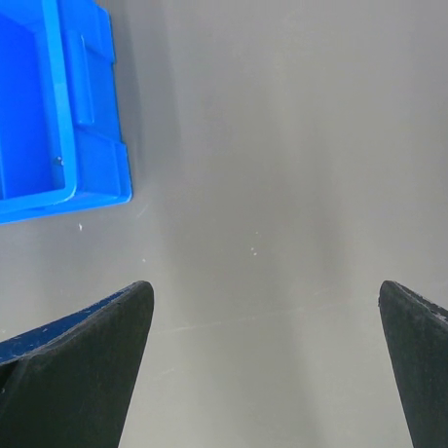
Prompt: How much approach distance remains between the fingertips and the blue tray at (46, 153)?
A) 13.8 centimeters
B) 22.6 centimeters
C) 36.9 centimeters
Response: B) 22.6 centimeters

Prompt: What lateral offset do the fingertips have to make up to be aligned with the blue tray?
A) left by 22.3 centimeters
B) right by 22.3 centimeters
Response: A) left by 22.3 centimeters

